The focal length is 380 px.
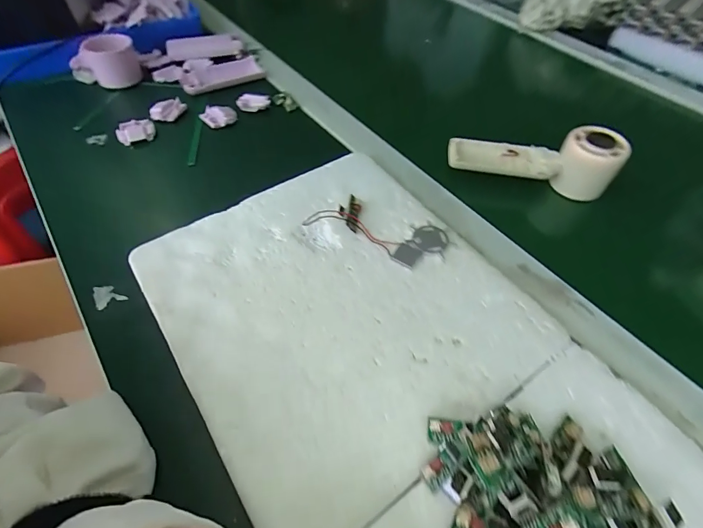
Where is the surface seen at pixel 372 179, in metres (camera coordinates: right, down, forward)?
(0.021, -0.084, 0.377)

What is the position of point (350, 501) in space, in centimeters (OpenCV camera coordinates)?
(0.0, 14.0, 22.2)

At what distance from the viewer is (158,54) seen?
50.5 cm

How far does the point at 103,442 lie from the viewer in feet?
0.703

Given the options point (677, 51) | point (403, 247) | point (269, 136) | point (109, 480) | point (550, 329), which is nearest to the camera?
point (109, 480)

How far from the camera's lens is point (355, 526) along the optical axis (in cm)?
21.5

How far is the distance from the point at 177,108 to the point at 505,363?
0.441 meters

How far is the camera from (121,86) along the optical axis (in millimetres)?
474

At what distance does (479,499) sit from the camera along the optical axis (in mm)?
207

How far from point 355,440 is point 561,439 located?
0.129 m

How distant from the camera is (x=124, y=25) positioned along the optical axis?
49.9cm

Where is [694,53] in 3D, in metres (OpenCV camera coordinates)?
(0.498, -0.306, 0.547)

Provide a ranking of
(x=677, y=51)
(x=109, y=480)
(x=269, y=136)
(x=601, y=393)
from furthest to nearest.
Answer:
(x=677, y=51) → (x=269, y=136) → (x=601, y=393) → (x=109, y=480)

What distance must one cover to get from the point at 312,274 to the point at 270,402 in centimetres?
10.6

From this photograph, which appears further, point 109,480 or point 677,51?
point 677,51

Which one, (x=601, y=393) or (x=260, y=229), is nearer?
(x=601, y=393)

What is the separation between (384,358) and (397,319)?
35 mm

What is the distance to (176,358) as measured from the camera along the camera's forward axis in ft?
0.895

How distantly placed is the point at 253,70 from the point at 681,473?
0.566m

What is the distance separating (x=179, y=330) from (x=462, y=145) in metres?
0.325

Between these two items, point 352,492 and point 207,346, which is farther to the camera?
point 207,346

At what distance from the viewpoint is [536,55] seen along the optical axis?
2.258ft

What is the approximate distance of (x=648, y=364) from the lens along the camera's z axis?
0.282 metres
